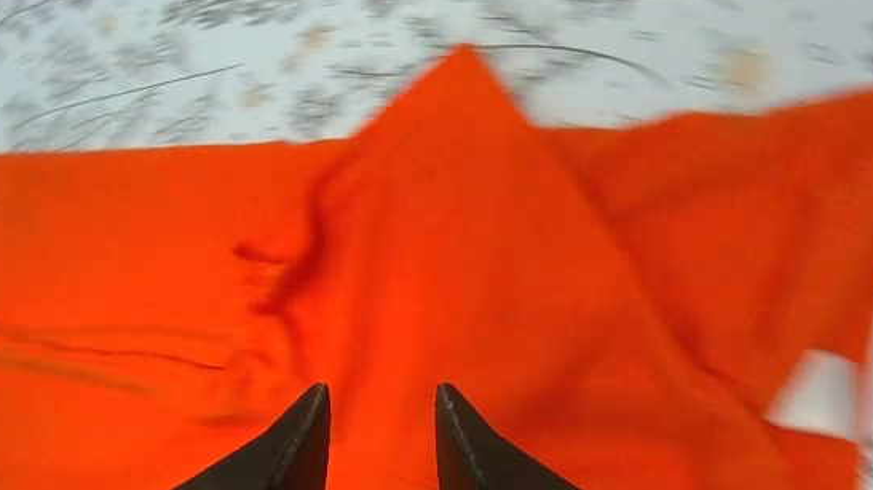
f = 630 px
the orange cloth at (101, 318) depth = 0.32 meters
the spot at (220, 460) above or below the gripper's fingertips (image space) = below
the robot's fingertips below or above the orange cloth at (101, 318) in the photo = below
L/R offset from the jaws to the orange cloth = 0.15 meters left
